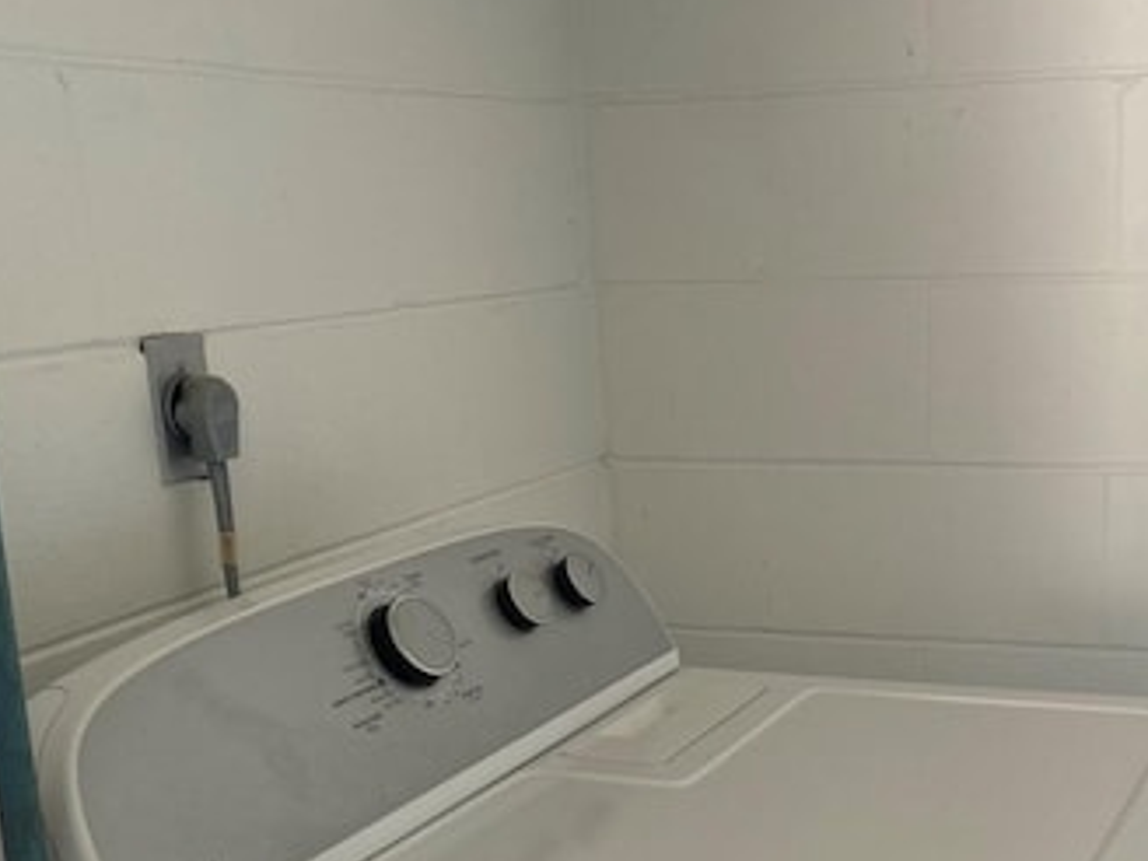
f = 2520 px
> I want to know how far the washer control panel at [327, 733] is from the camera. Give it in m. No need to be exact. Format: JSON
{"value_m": 1.9}
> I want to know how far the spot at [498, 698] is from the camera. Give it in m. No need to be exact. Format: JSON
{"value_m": 2.1}
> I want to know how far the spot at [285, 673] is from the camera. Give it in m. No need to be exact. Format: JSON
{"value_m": 1.9}
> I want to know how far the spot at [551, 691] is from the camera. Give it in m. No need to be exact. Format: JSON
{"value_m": 2.2}
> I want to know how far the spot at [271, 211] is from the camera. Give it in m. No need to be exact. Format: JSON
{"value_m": 2.3}
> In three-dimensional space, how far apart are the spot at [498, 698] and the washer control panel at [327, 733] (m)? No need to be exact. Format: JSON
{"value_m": 0.2}
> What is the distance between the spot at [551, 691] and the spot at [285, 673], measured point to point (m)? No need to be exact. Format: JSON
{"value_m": 0.3}
